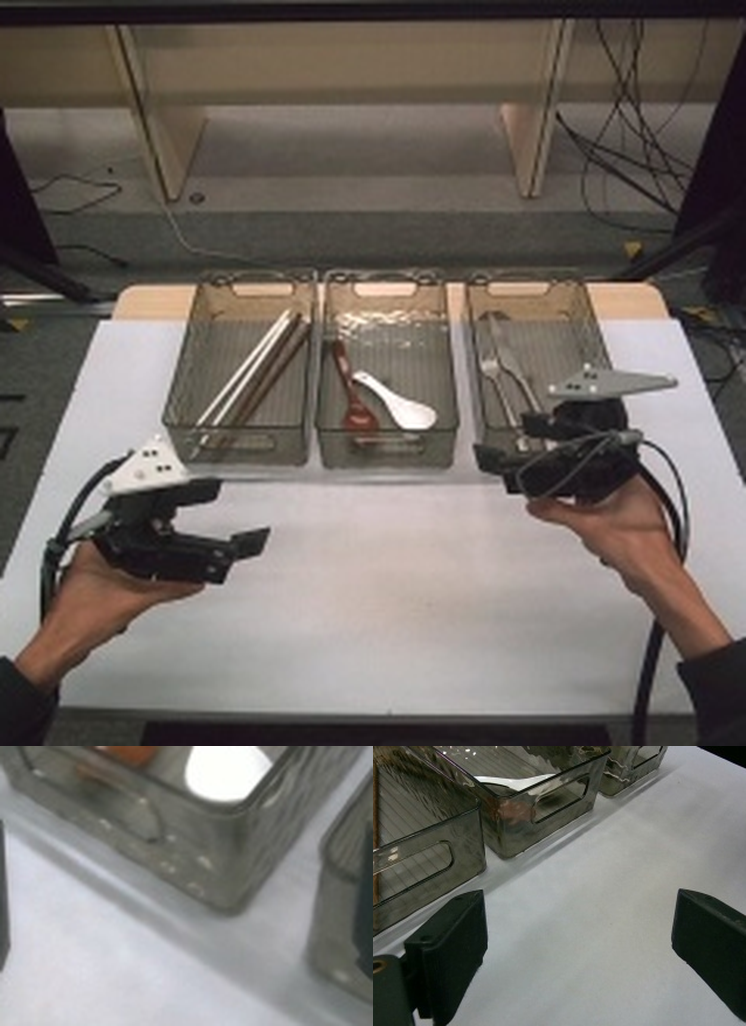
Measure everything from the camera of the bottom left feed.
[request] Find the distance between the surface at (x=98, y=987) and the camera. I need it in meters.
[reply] 0.245 meters or so.
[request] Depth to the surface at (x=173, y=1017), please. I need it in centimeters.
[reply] 23.8 centimeters or so.
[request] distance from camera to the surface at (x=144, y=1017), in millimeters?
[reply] 238 millimeters.
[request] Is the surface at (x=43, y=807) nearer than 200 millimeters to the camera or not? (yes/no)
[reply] No.
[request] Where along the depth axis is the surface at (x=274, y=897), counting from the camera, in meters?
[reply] About 0.263 meters.
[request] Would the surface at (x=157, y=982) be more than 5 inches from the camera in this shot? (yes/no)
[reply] Yes.
